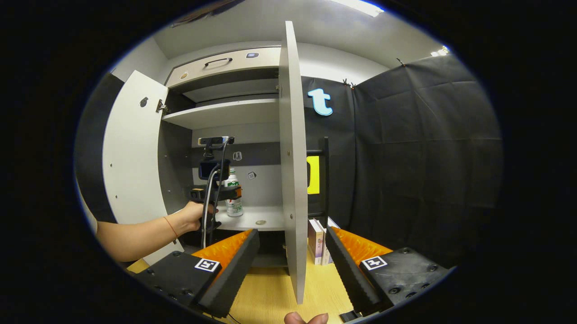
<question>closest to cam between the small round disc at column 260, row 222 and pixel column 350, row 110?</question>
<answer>small round disc at column 260, row 222</answer>
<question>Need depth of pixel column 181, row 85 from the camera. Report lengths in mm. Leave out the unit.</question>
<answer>379</answer>
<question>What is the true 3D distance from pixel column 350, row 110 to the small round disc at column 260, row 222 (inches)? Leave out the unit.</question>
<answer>48.7</answer>
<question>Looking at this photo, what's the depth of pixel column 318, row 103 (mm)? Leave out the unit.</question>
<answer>1100</answer>
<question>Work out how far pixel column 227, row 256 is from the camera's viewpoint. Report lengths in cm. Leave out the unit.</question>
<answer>8.4</answer>
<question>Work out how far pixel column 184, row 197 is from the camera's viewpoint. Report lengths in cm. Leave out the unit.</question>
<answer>55.8</answer>
